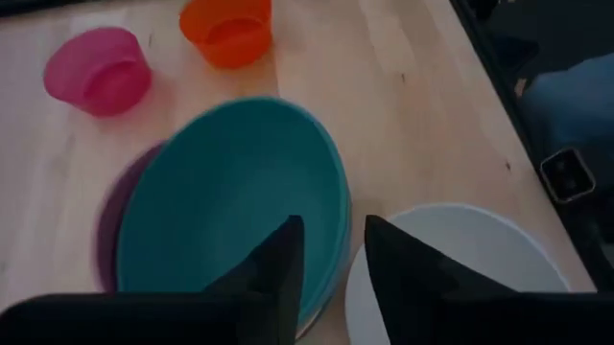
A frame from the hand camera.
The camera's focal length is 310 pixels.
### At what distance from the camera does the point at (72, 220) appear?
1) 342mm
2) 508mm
1

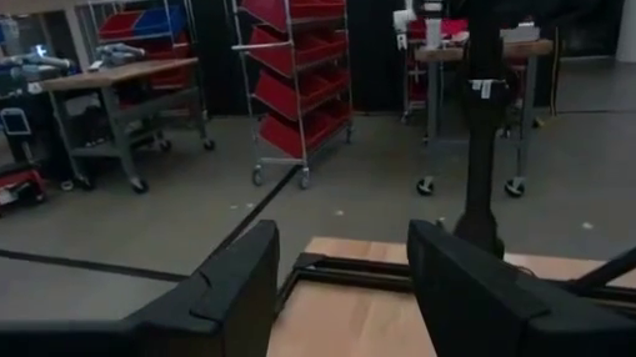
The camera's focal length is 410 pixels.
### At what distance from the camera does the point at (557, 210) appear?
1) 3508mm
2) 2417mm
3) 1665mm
2

